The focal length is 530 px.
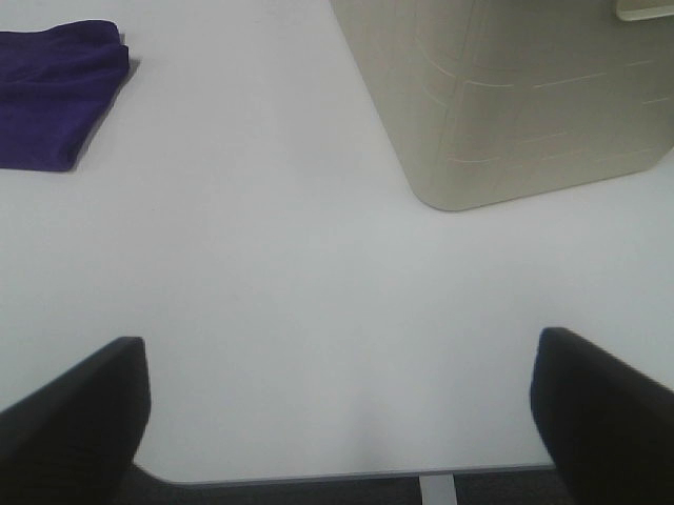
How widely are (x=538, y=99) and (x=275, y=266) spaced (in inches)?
8.07

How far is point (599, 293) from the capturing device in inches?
14.77

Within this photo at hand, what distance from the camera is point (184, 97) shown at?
476 millimetres

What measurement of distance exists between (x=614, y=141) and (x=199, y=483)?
0.353 m

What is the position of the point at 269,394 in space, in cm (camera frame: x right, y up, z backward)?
(-4.3, -10.0, -33.2)

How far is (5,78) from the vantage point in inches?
18.63

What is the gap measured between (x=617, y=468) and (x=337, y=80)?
44.4cm

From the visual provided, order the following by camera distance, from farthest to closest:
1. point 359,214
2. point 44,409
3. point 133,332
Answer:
point 359,214
point 133,332
point 44,409

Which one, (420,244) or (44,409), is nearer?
(44,409)

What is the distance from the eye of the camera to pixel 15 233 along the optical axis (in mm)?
395

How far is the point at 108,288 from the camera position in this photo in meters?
0.370

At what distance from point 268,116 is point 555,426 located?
39.7 centimetres

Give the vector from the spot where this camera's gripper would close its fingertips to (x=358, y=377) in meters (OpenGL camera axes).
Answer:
(0.014, -0.060, -0.218)

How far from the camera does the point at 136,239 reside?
15.47 inches

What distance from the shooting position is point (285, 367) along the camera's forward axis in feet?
1.117

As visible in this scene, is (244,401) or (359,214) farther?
(359,214)

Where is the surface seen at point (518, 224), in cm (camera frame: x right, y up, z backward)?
(13.9, 0.8, -40.6)

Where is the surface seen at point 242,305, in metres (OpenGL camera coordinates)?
(-0.065, -0.049, -0.364)

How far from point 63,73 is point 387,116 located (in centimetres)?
29.1

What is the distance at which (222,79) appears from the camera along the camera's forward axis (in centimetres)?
48.9

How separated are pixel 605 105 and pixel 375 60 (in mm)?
175

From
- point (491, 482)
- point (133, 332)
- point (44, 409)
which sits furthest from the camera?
point (133, 332)

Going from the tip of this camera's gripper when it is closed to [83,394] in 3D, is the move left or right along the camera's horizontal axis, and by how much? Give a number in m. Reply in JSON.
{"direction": "left", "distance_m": 0.044}

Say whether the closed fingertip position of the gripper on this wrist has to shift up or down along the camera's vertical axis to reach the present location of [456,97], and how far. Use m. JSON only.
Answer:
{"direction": "up", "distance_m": 0.111}

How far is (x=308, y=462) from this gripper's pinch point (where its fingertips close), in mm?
216

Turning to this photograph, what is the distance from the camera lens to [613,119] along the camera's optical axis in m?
0.352

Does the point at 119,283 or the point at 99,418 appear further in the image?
the point at 119,283
